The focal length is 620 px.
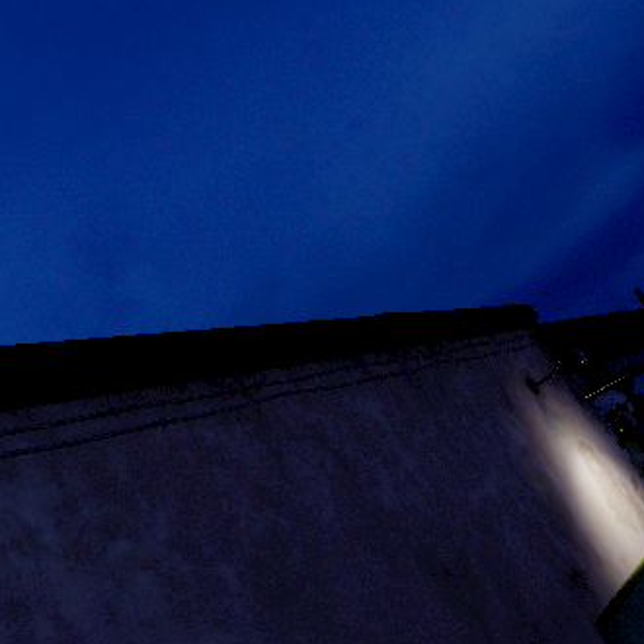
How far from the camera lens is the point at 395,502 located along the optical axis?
12.4 ft

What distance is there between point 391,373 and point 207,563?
2332 millimetres

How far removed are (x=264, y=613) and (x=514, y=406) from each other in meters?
3.66

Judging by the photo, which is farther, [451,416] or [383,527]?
[451,416]

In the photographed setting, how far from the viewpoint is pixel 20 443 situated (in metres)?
2.29

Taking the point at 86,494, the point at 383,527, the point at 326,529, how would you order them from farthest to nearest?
the point at 383,527 > the point at 326,529 > the point at 86,494

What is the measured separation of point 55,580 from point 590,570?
13.7 ft

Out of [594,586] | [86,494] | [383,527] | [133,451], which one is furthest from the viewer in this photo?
[594,586]

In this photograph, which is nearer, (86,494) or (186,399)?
(86,494)

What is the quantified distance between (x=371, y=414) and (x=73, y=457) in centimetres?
219

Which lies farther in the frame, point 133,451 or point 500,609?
point 500,609

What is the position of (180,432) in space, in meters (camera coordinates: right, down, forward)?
(-0.69, 0.56, 2.92)

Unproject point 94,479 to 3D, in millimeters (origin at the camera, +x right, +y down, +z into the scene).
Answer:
(-951, 675, 2438)

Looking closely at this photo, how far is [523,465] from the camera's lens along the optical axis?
5.23m

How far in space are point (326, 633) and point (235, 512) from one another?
0.69 m

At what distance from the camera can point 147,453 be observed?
2.71 metres

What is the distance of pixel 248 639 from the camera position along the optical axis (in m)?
2.52

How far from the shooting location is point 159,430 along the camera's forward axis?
9.31 feet

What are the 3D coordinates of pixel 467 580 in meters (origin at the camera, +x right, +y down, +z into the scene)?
(0.83, 1.57, 3.82)

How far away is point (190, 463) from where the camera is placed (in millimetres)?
2852

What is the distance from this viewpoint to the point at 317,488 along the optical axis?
337 cm

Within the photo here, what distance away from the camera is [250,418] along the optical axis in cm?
333

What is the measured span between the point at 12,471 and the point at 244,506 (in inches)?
45.0
